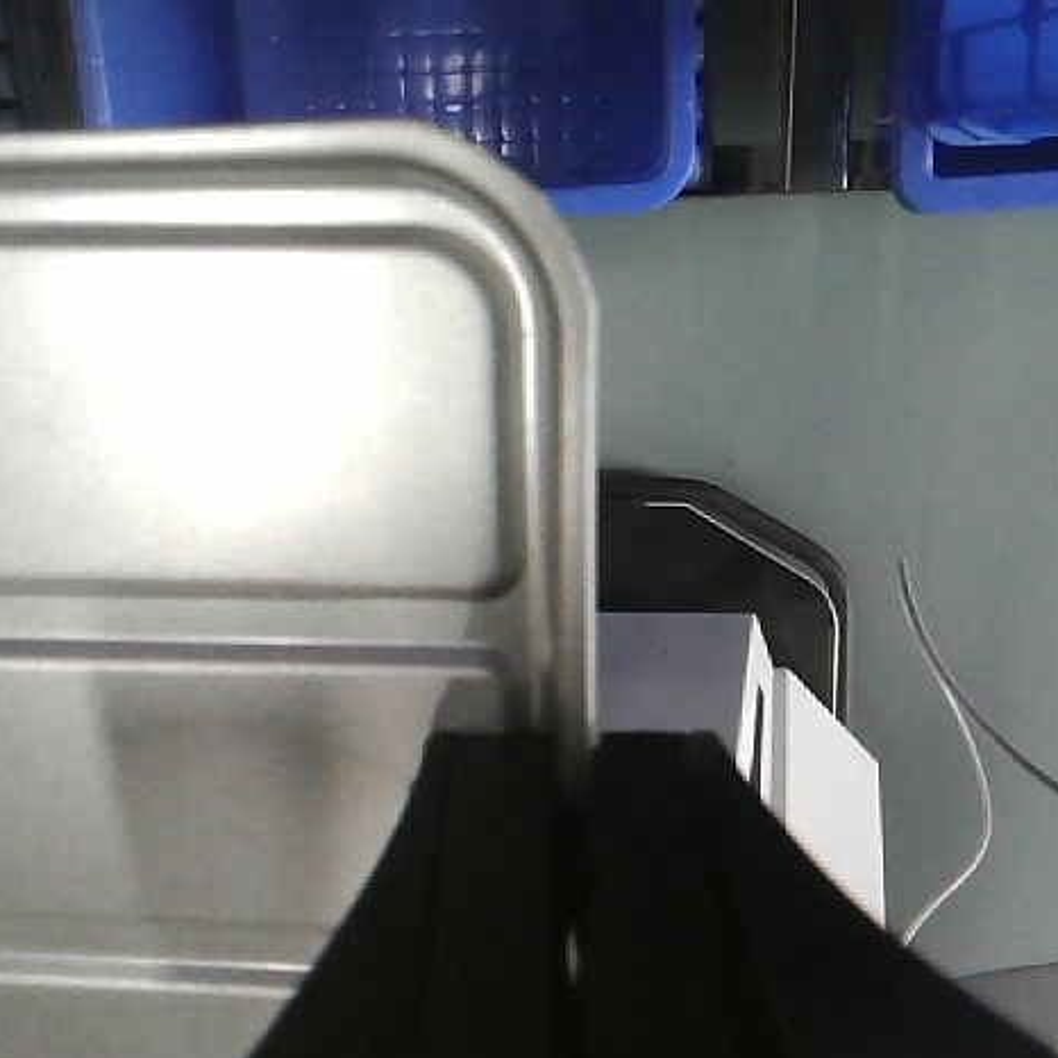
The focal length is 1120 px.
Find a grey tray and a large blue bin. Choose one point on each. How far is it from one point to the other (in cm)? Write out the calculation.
Grey tray: pixel (212, 418), depth ≈ 13.1 cm
Large blue bin: pixel (575, 89), depth ≈ 76.0 cm
Gap in the image plane ≈ 27.8 cm
Depth gap = 76.0 - 13.1 = 62.9 cm
Total distance = √(gap in the image plane² + depth gap²) = √(27.8² + 62.9²) = 68.8 cm
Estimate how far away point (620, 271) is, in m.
1.080
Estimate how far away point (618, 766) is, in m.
0.111
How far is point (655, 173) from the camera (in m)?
0.612
